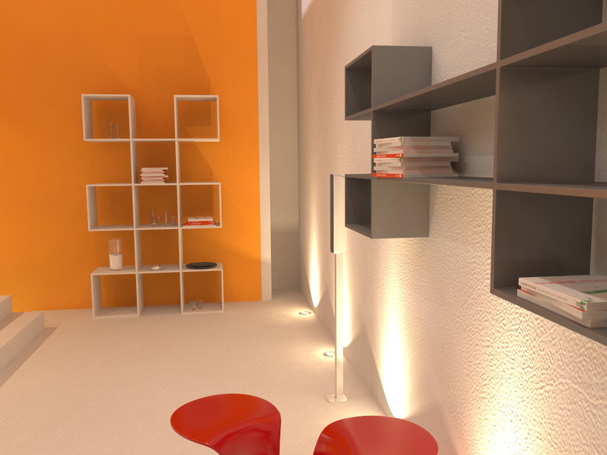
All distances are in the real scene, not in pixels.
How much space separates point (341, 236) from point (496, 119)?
1.90 meters

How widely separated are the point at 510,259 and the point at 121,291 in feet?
15.6

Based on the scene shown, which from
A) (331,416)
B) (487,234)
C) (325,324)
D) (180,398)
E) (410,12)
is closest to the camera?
(487,234)

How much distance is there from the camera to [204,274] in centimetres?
559

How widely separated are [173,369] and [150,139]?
217cm

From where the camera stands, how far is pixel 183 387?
137 inches

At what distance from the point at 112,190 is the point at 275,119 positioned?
1.86m

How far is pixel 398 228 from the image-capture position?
7.78 feet

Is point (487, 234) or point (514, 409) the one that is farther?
point (487, 234)

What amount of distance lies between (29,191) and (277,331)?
8.90ft

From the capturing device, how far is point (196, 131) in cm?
543

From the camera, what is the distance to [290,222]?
618 cm

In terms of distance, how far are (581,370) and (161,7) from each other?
196 inches

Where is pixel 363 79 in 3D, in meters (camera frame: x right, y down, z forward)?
(0.29, -0.73, 2.76)

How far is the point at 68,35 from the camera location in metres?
5.15

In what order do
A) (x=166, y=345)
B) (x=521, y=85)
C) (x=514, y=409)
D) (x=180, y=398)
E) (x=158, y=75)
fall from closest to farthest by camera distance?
(x=521, y=85), (x=514, y=409), (x=180, y=398), (x=166, y=345), (x=158, y=75)

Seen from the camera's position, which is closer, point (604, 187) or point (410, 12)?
point (604, 187)

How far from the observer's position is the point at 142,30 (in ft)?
17.2

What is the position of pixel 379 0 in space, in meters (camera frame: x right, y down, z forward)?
(0.41, -1.21, 3.00)

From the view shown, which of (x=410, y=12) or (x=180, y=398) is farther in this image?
(x=180, y=398)

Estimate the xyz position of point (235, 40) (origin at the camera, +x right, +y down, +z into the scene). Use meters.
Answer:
(-0.66, -1.80, 5.40)

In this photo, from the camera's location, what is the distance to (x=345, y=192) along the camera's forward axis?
9.19 ft

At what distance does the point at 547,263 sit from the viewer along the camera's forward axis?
1.36 m
